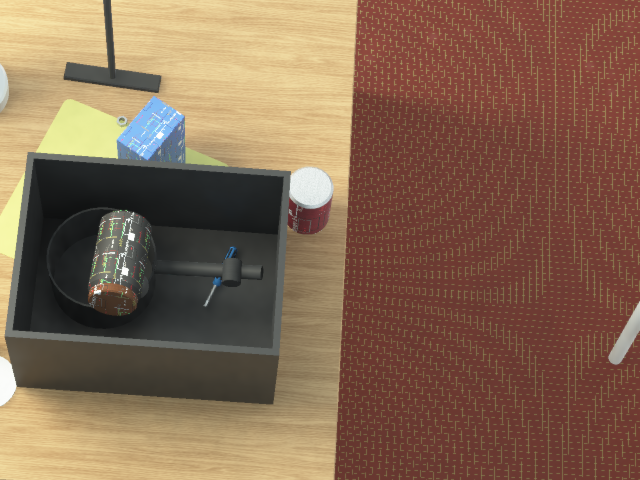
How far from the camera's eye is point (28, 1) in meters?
3.29

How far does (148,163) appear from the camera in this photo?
9.635 feet

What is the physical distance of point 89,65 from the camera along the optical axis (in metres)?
3.23

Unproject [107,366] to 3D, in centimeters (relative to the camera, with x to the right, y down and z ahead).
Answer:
(-31.9, 19.0, 290.4)

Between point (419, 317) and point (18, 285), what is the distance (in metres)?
1.31

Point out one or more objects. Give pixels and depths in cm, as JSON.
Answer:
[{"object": "cylinder", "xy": [231, 272], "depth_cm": 296.7}, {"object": "jar", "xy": [119, 263], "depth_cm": 287.1}]

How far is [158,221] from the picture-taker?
3117 mm

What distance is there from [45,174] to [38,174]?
0.036 ft

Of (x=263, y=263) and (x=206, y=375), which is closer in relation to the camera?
(x=206, y=375)

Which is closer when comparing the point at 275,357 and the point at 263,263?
the point at 275,357

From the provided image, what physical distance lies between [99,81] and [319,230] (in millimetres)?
450

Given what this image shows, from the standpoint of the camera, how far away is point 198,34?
3.29m

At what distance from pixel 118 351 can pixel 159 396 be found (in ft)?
0.65

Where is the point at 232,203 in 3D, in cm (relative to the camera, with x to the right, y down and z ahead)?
(-13.7, -5.7, 304.0)

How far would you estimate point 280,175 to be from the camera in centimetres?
294.2

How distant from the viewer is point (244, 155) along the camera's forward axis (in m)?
3.20

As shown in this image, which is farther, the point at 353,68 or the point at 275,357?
the point at 353,68

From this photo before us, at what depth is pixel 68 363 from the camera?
290.1 cm
